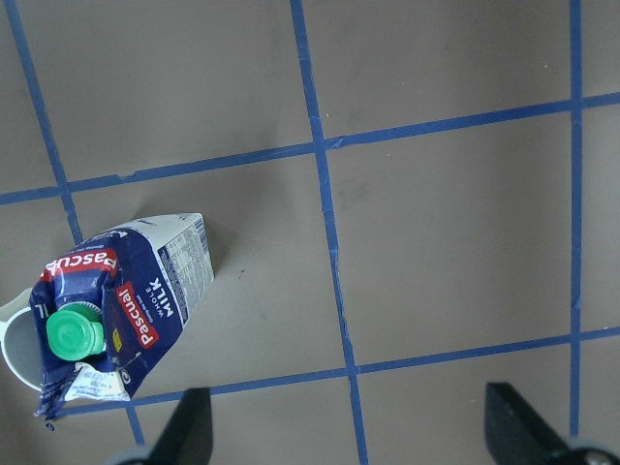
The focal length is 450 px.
distant one of point x=107, y=384, point x=350, y=393 ... point x=350, y=393
nearer item, the milk at x=137, y=309 vs point x=473, y=129 ... milk at x=137, y=309
estimated 3D distance, the milk at x=137, y=309 to point x=116, y=381 (millimetres) ... 50
depth at point x=116, y=381 (millimetres) ... 254
range to point x=371, y=289 (millimetres) ... 452
point x=181, y=146/point x=259, y=396 farther from lens ... point x=259, y=396
